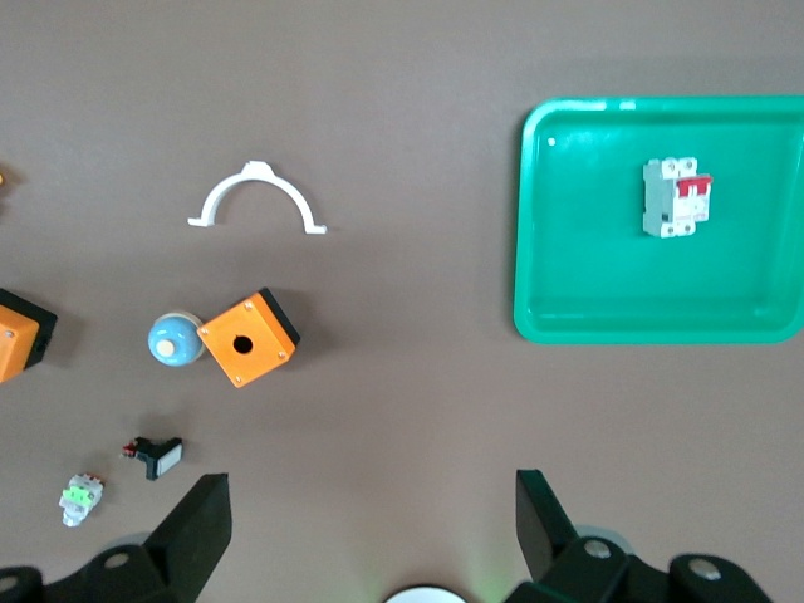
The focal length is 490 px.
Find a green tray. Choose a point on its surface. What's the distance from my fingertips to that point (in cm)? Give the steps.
Where the fingertips would meet: at (373, 480), depth ≈ 16.4 cm
Green tray: at (598, 282), depth ≈ 56.4 cm
Forward = object depth − fingertip depth = 56.4 − 16.4 = 40.0 cm
Right of the fingertips ≈ 23.6 cm
Down from the fingertips ≈ -8.5 cm
Total distance = √(forward² + right² + down²) = √(40.0² + 23.6² + (-8.5)²) = 47.2 cm
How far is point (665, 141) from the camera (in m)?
0.522
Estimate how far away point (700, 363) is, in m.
0.589
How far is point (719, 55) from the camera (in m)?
0.500
